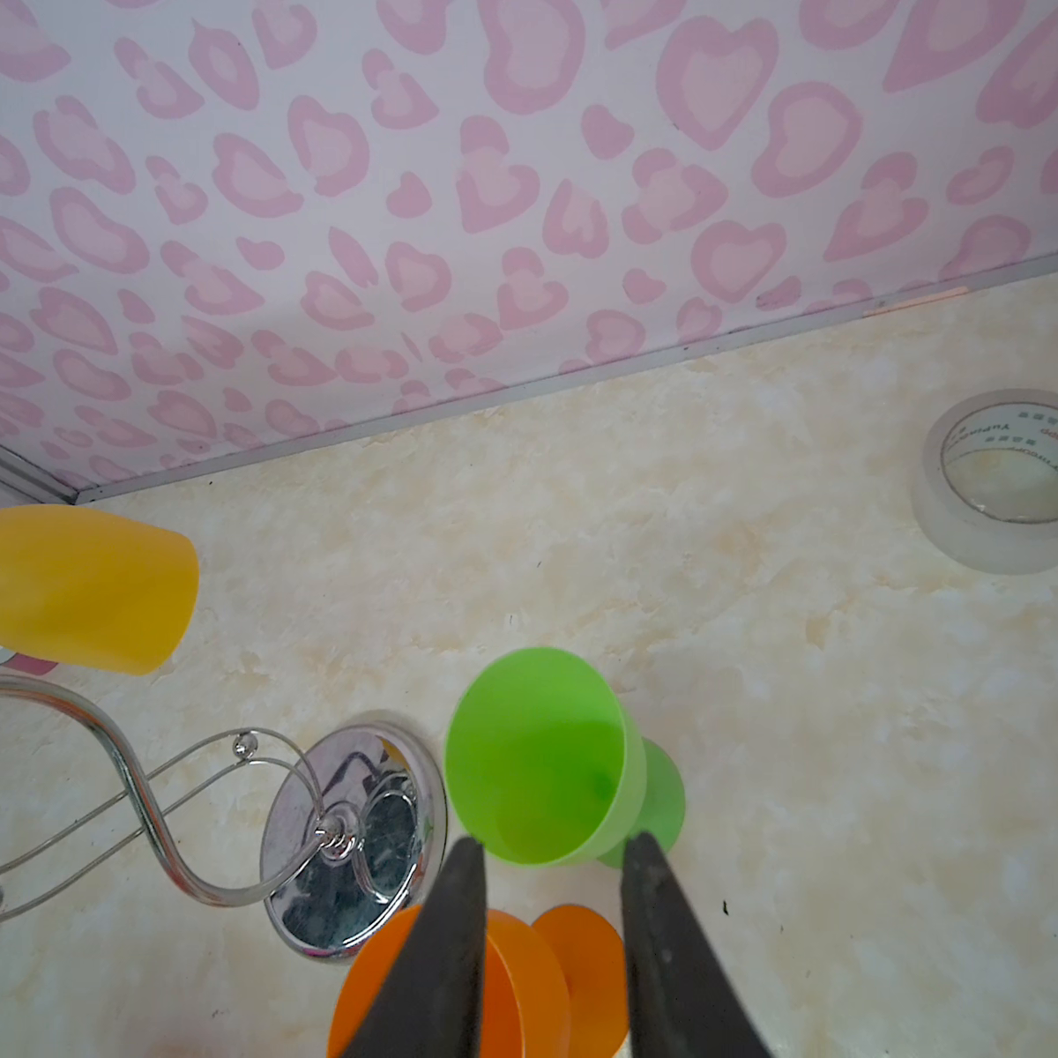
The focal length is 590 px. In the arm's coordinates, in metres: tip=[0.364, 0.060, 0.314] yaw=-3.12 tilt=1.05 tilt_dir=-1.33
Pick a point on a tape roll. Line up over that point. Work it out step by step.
Tape roll: pixel (1024, 468)
Spot straight below the gripper: (733, 899)
Gap right in the image ~ 0.224 m
Gap up in the image ~ 0.224 m
Image right, in the arm's axes = (cos(yaw), sin(yaw)) = (cos(-3.12), sin(-3.12)) = (-1.000, -0.022)
Image up, in the arm's axes = (-sin(yaw), cos(yaw)) = (0.022, -1.000)
Move = gap right * image right + gap up * image up = 0.224 * (-1.000, -0.022) + 0.224 * (0.022, -1.000) = (-0.219, -0.229) m
Goal = tip + move = (0.364, 0.060) + (-0.219, -0.229) = (0.145, -0.169) m
Length of the move = sqrt((-0.219)**2 + (-0.229)**2) = 0.317 m
Lined up already (within 0.02 m)? 0.317 >= 0.02, so no
